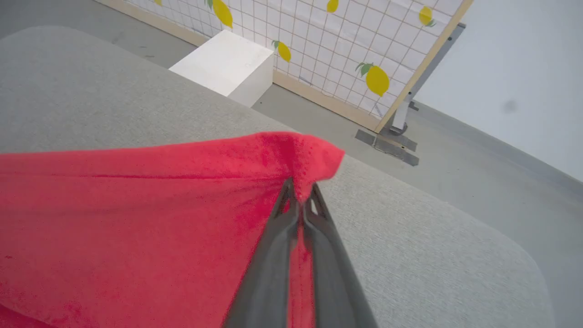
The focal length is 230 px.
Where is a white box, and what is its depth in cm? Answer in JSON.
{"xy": [227, 66], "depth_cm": 75.0}
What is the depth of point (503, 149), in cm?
86.5
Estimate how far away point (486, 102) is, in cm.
77.0
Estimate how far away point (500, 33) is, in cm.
61.6
